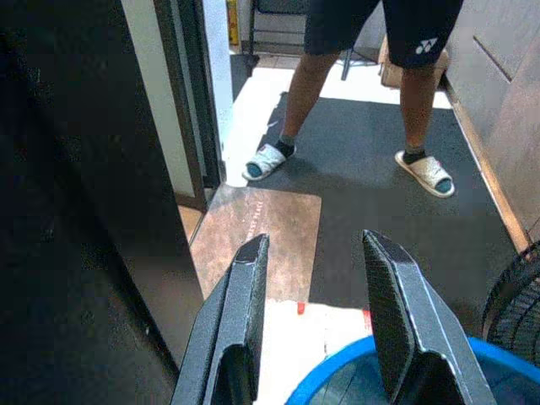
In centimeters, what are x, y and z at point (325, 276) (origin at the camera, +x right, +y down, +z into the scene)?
(14.6, 20.2, 96.4)

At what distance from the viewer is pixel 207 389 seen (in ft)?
0.209

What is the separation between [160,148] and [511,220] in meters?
1.190

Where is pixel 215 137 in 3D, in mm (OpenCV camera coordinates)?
(-182, -209, 1096)

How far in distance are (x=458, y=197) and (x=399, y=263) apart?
4.214ft

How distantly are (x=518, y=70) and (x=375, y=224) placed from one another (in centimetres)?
71.8

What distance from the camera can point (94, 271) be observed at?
8.23 inches

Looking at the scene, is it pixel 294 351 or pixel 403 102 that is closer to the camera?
pixel 294 351

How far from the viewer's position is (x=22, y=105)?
0.145 metres

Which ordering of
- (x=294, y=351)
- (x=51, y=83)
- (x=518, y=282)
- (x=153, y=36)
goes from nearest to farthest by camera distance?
(x=51, y=83) → (x=518, y=282) → (x=294, y=351) → (x=153, y=36)

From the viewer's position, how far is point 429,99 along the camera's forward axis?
3.676ft

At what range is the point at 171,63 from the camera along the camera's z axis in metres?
0.841

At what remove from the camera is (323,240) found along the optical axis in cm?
105.5

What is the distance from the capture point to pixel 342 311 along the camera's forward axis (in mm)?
753

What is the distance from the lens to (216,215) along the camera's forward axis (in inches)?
44.11

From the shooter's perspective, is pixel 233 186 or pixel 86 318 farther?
pixel 233 186

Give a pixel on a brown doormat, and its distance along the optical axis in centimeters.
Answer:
[289, 234], 106.9 centimeters

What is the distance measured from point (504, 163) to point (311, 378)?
3.999ft
